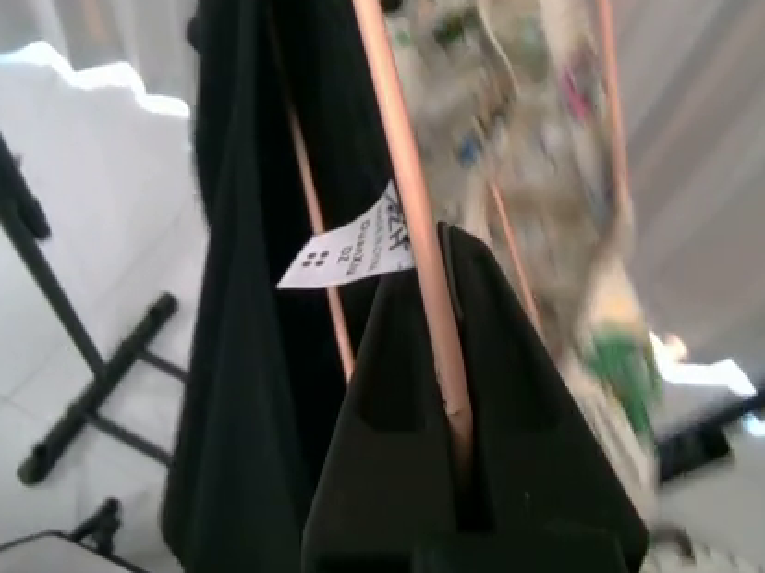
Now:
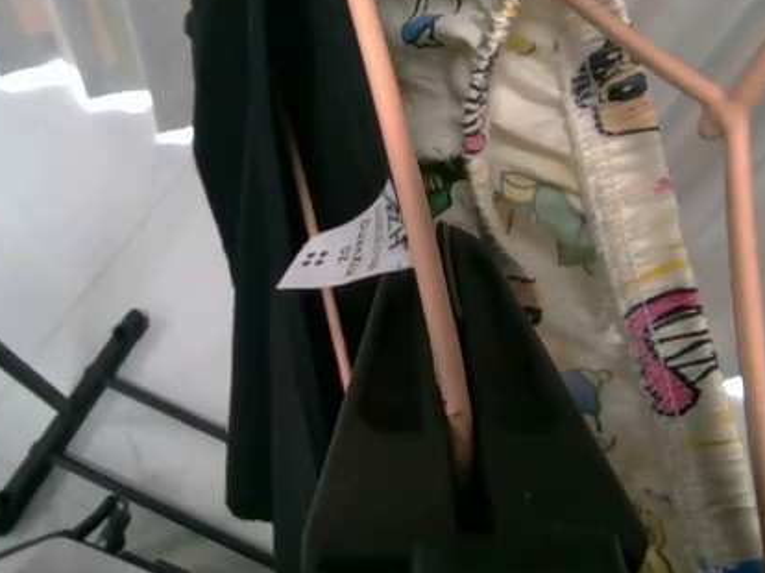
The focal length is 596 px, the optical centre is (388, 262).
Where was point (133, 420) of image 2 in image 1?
[160, 389]
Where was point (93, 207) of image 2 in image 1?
[133, 204]
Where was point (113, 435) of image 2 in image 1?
[141, 401]
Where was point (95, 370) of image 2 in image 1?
[129, 343]
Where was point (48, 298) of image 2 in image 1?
[89, 280]
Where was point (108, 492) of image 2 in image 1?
[135, 452]
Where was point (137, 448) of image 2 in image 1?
[164, 414]
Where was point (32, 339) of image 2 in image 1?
hidden
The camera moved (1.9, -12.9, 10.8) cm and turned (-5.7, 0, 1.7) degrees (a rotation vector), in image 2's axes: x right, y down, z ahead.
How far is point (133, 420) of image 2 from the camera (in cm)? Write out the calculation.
Same point in image 1: (160, 389)
Lens distortion: small
With the camera's turn undone = (160, 389) rotated by (5.7, 0, -1.7) degrees = (167, 335)
Disparity in y = 335 - 420 = -85 px
Pixels from centre = 335 - 262 = 73 px
Depth = (focal length × move down - pixels from centre × move ahead) / disparity = (596 × (-12.9) - 73 × 10.8) / (-85) = (-7688.4 - 788.4) / (-85) = -8476.8 / (-85) = 99.7 cm
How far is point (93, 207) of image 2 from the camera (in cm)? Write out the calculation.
Same point in image 1: (133, 204)
Lens distortion: small
With the camera's turn undone = (133, 204) rotated by (5.7, 0, -1.7) degrees = (127, 151)
Disparity in y = 151 - 207 = -56 px
Pixels from centre = 151 - 262 = -111 px
Depth = (focal length × move down - pixels from centre × move ahead) / disparity = (596 × (-12.9) - (-111) × 10.8) / (-56) = (-7688.4 - (-1198.8)) / (-56) = -6489.6 / (-56) = 115.9 cm
